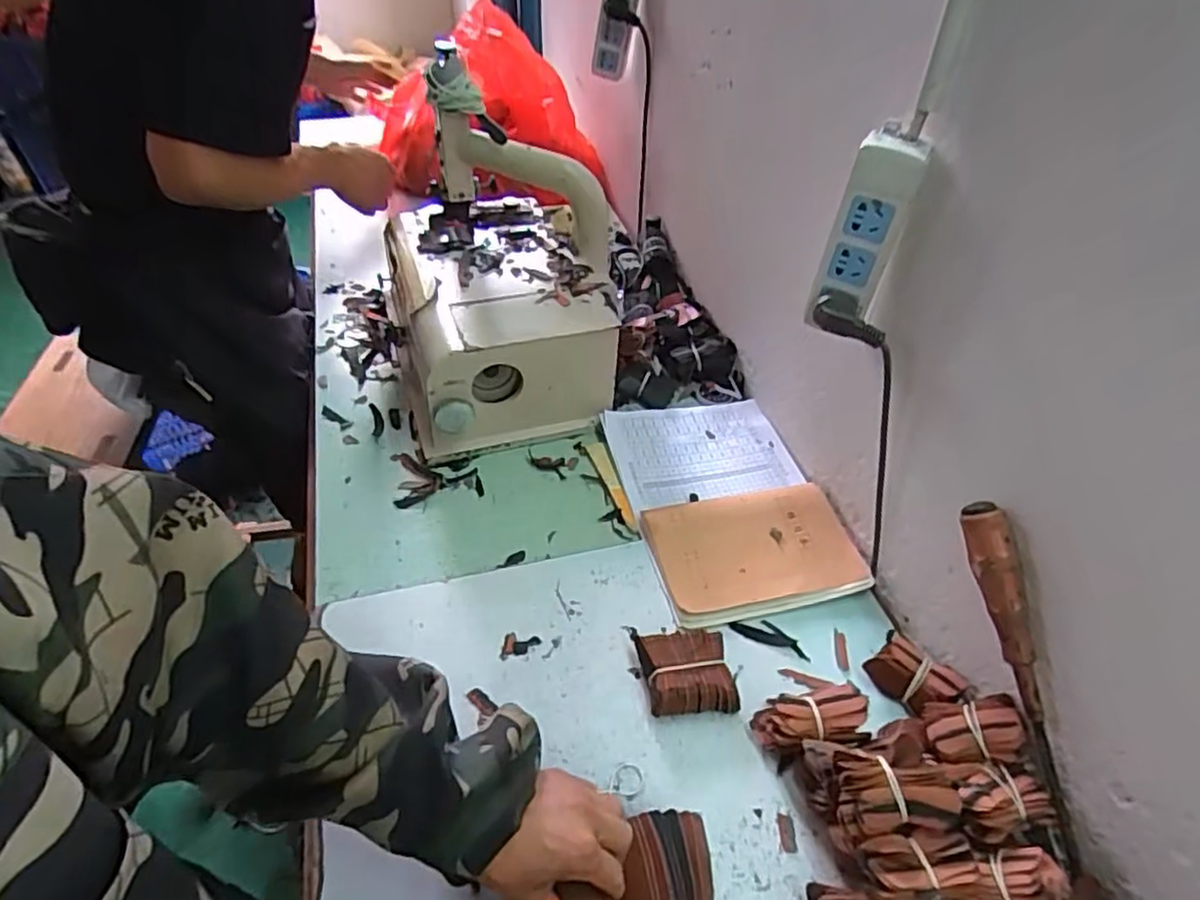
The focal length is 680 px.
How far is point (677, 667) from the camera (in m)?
0.591
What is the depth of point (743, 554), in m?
0.707
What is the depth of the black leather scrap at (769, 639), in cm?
65.6
